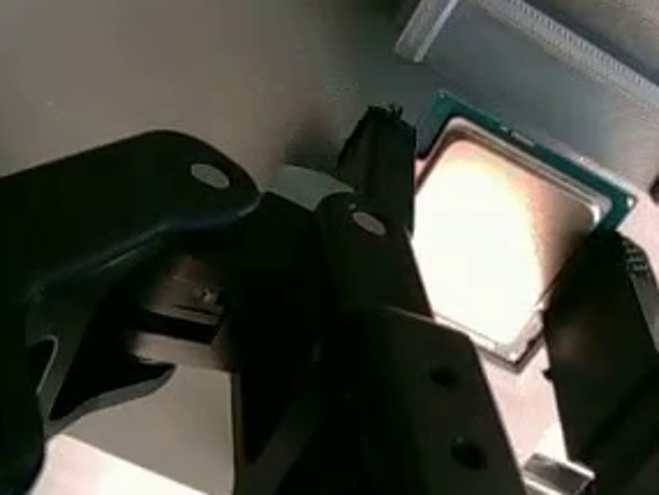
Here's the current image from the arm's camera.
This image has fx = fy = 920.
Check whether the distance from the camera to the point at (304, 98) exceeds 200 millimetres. no
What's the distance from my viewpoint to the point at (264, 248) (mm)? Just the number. 114
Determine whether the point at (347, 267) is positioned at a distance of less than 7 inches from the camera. yes
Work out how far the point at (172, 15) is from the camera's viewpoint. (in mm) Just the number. 163
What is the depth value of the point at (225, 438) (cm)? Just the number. 20.9
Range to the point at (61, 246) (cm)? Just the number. 9.2
